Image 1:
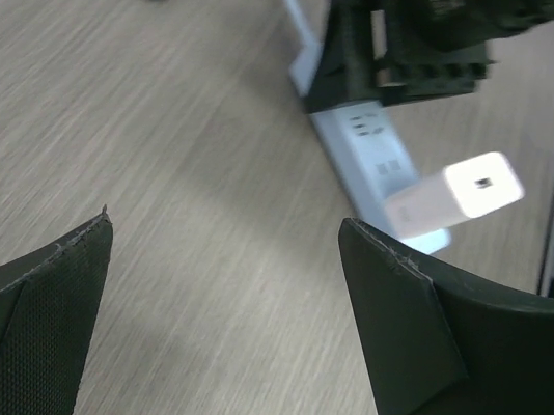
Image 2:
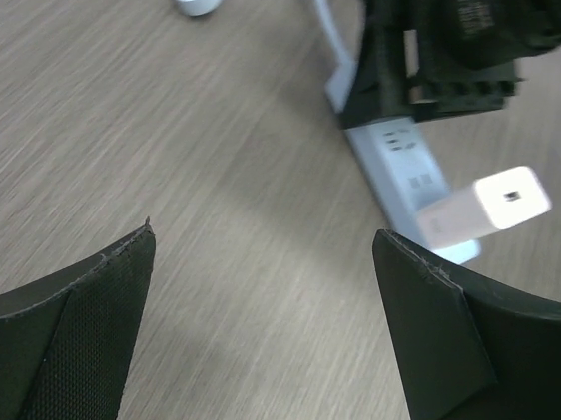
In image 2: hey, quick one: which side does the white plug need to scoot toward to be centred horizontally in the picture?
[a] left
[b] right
[a] left

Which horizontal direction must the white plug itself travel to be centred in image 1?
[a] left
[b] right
[a] left

